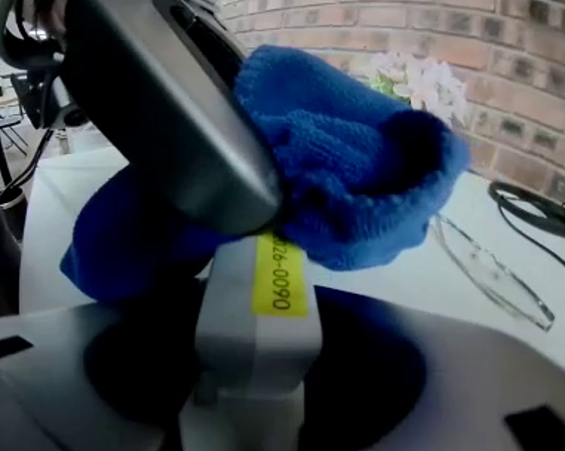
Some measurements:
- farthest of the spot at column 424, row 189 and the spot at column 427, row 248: The spot at column 427, row 248.
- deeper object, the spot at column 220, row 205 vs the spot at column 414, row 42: The spot at column 414, row 42.
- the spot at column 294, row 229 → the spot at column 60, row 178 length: 25.9 cm.
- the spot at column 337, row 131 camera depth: 5.8 cm.
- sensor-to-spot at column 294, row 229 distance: 6.9 cm.
